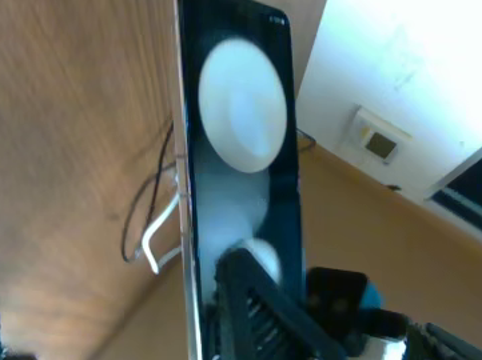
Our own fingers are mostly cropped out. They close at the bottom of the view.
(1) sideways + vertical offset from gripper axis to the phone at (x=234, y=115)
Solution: 1.0 cm to the right, 2.2 cm up
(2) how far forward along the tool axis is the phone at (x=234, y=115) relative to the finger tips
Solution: 9.9 cm
